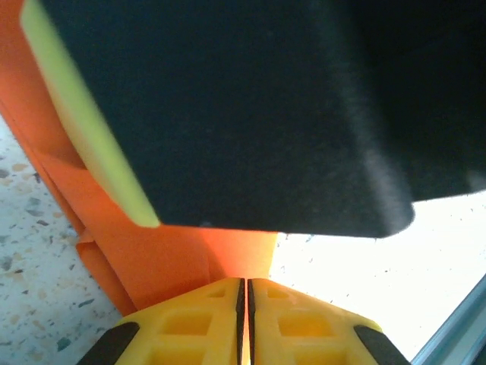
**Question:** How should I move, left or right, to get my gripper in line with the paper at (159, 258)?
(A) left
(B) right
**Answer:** A

